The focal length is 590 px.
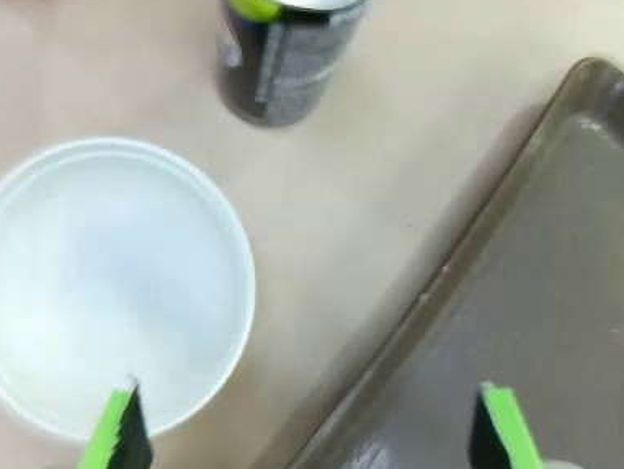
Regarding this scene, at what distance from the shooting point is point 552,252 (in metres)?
0.280

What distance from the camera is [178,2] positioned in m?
0.274

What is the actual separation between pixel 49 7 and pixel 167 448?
0.220 m

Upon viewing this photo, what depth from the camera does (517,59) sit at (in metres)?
0.298

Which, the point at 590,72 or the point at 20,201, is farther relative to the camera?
the point at 590,72

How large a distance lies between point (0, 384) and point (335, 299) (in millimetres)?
146

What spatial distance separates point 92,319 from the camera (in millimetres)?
244

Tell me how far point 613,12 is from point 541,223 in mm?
154

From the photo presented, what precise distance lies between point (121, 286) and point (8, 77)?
0.118m

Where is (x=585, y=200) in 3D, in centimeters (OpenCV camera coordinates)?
(14.3, -1.8, 28.8)

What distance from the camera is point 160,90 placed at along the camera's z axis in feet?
0.873

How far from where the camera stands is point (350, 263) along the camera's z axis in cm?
26.8

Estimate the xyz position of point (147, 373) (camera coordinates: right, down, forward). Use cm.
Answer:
(-7.0, 6.0, 24.3)

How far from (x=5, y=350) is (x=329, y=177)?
0.160 meters

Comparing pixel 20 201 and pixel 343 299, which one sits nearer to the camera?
pixel 20 201

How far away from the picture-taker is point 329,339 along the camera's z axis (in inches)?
10.27

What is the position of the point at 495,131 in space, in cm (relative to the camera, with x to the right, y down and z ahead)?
(9.4, -5.2, 28.9)

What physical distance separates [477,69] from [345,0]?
152 mm

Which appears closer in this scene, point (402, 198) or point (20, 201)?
point (20, 201)

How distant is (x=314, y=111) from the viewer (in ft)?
0.905

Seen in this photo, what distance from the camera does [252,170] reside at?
0.877ft
